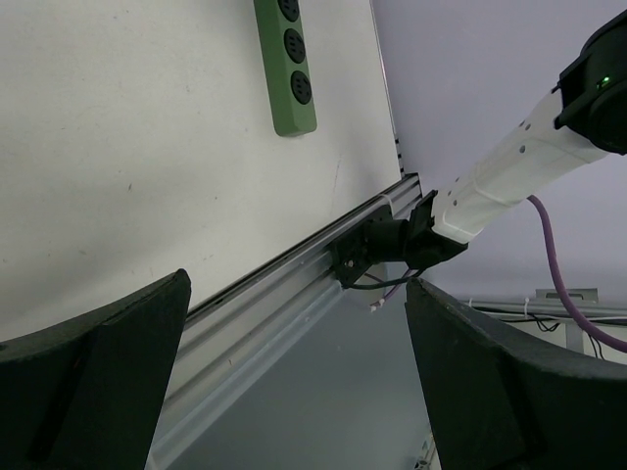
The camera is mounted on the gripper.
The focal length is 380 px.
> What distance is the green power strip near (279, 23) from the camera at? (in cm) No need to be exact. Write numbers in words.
forty centimetres
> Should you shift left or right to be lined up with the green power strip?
left
